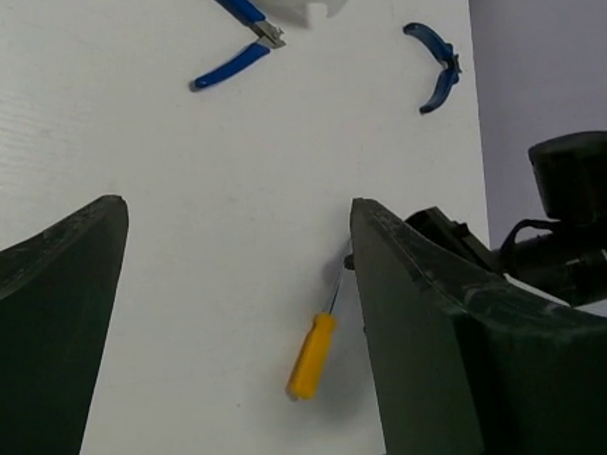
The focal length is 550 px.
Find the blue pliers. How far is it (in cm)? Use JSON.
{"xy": [269, 41], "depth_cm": 44.8}
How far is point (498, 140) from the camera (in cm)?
88.1
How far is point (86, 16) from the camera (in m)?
0.323
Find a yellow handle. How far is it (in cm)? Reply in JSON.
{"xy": [315, 349], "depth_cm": 42.7}
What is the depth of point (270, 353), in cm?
40.3
